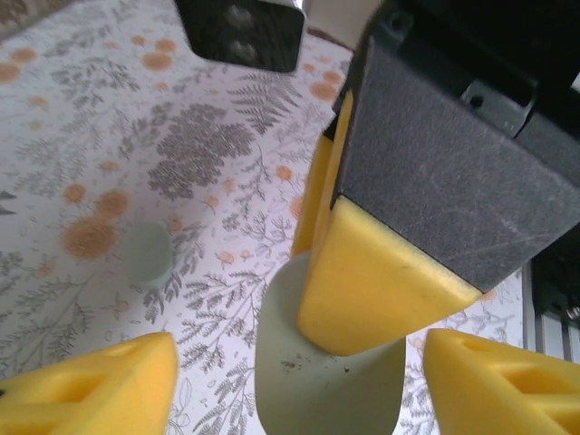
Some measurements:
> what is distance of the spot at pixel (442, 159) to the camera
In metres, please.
around 0.071 m
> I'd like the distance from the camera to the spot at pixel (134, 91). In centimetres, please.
around 44.8 cm
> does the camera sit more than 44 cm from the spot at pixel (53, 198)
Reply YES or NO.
NO
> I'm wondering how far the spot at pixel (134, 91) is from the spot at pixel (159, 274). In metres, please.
around 0.268 m
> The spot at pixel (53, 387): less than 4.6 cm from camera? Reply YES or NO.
NO
